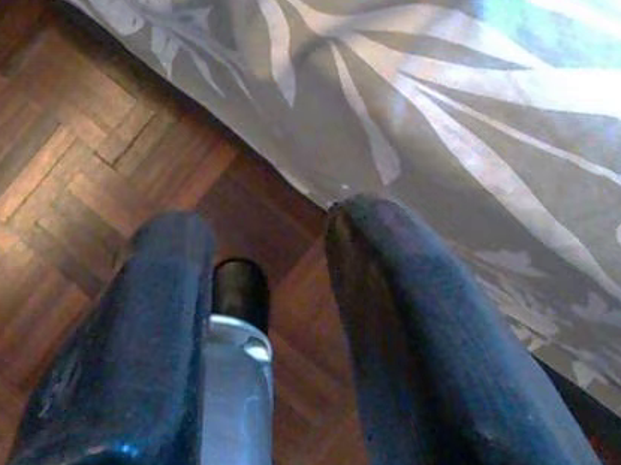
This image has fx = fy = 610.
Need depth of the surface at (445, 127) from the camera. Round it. About 28 cm.
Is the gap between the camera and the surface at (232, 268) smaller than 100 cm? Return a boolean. True
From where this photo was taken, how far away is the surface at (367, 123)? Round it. About 29 cm.
